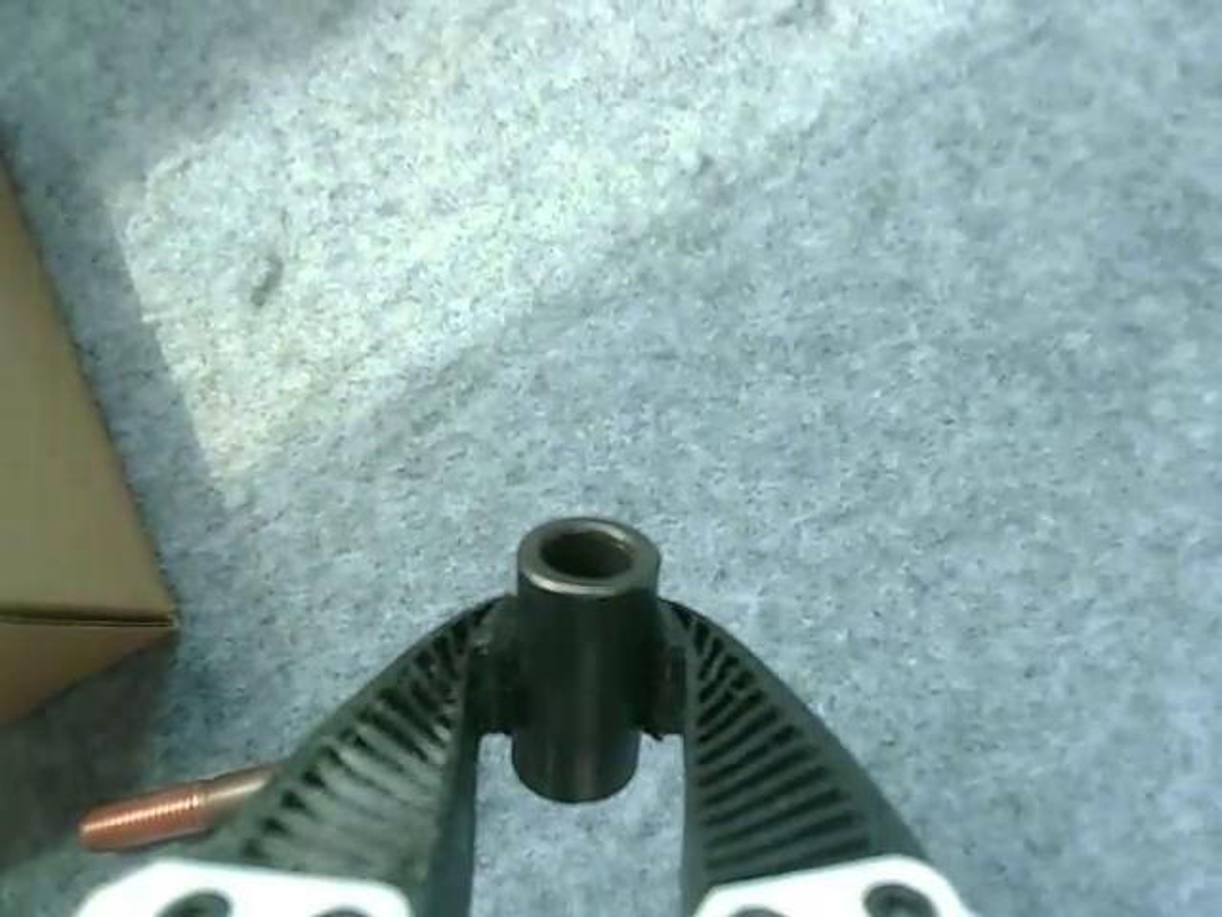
To move the copper bolt at pixel 184,810 closer to the middle of the picture, which way would it have to go, left or right? right
Hit the copper bolt at pixel 184,810 sideways toward the nearest side edge of the frame. Which way is that, right or left? left
